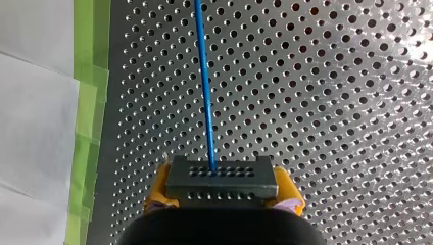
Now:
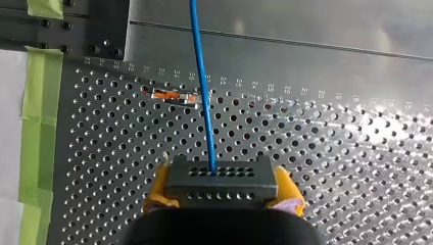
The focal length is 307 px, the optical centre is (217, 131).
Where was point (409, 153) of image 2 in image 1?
out of view
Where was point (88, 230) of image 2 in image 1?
[146, 112]
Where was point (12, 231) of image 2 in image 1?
[69, 108]
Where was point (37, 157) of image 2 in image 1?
[91, 31]
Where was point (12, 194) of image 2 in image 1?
[67, 70]
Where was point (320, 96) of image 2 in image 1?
out of view
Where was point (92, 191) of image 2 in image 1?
[150, 72]
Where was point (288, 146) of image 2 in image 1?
[382, 30]
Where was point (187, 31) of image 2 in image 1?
out of view
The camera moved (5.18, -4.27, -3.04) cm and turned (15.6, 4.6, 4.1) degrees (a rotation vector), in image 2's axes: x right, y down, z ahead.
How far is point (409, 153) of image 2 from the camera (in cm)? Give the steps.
In image 1: out of view, so can't triangulate
Estimated depth ~ 36.7 cm
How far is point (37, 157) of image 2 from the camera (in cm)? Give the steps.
In image 1: (91, 31)
Lens distortion: small
Corrected for the turn = (91, 31) rotated by (-15.6, -4.6, -4.1) degrees = (64, 126)
Shift in y = 126 - 157 = -31 px
Pixels from centre = 126 - 131 = -5 px
Depth = (focal length * move down - pixels from centre * move ahead) / shift = (307 * (-4.27) - (-5) * (-3.04)) / (-31) = (-1310.89 - 15.2) / (-31) = -1326.09 / (-31) = 42.8 cm
